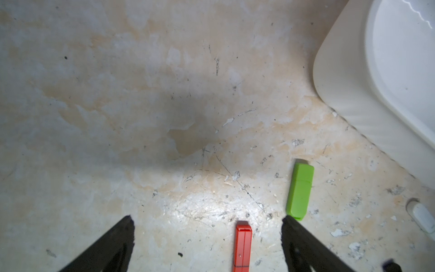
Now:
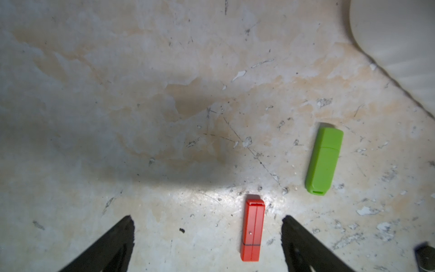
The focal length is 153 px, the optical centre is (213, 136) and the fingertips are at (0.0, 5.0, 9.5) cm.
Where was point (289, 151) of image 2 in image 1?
[271, 183]
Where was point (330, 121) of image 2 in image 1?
[303, 157]
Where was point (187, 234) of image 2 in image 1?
[184, 258]
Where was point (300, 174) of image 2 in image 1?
[281, 202]
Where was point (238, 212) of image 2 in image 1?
[230, 236]
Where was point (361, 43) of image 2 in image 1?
[323, 98]
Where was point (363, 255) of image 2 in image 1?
out of view
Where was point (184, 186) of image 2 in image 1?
[182, 214]
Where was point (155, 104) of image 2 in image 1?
[159, 146]
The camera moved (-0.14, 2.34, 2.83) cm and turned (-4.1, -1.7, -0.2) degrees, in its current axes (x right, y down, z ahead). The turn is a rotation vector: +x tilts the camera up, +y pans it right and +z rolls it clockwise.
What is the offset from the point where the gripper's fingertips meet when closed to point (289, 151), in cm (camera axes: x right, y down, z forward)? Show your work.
Same point in image 1: (271, 183)
Lens distortion: small, but non-square pixels can throw off triangulation
Depth by eye ≈ 14.1 cm
Right of the camera = (x − centre x) × depth / focal length = (289 − 213) × 14.1 / 153 = 7.0 cm
Down from the camera = (y − centre y) × depth / focal length = (151 − 136) × 14.1 / 153 = 1.4 cm
Offset = (right, down, depth) − fingertips = (7.0, 1.4, 14.1) − (0.0, 5.0, 9.5) = (7.0, -3.6, 4.6) cm
Is that point where the fingertips would close? no
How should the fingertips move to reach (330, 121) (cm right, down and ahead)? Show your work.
Same point in image 1: (303, 157)
Lens distortion: small, but non-square pixels can throw off triangulation
Depth by eye ≈ 14.0 cm
Right of the camera ≈ 10.7 cm
Down from the camera ≈ -1.2 cm
Offset = (right, down, depth) − fingertips = (10.7, -1.2, 14.0) − (0.0, 5.0, 9.5) = (10.7, -6.2, 4.5) cm
Is that point where the fingertips would close? no
